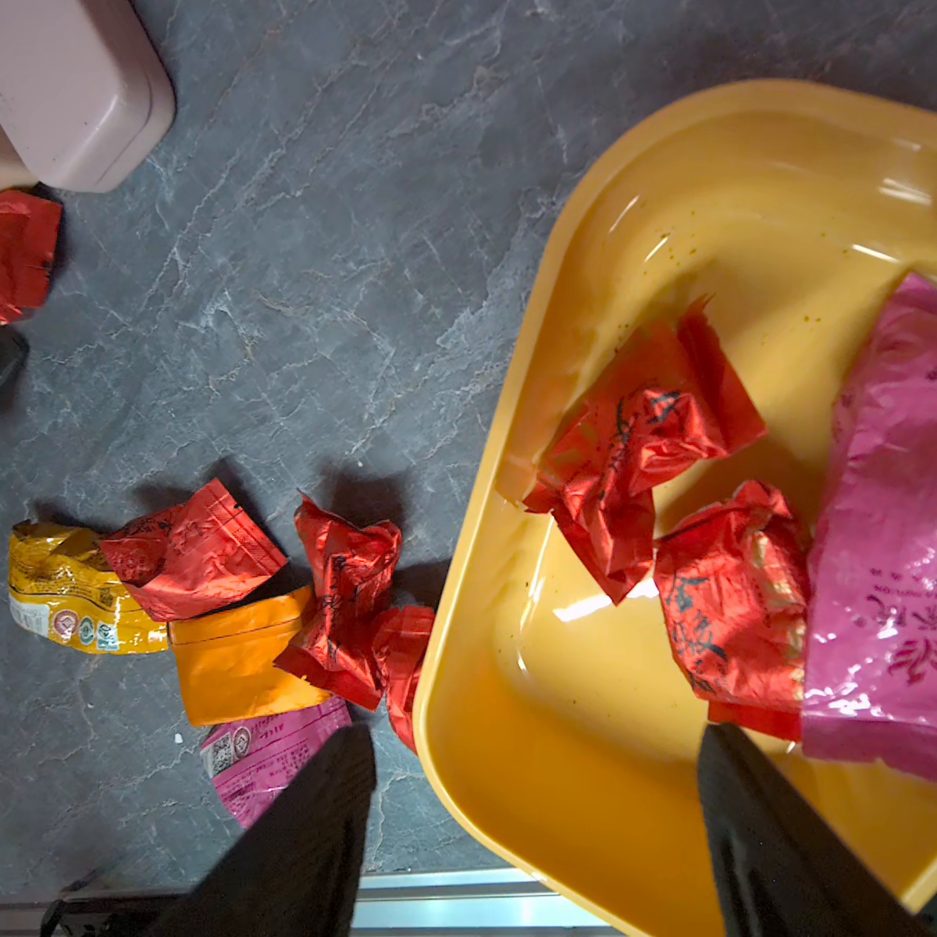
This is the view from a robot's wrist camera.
Prompt: Suppose the orange bag at (x=228, y=646) gets flicked horizontally so it crosses the whole picture before leaving. Does it go left or right? Format: JSON
Response: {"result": "right"}

Prompt: Which way does the orange bag at (x=228, y=646) travel if it's shoved outward, away from the photo's middle, right or left? Format: JSON
Response: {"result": "left"}

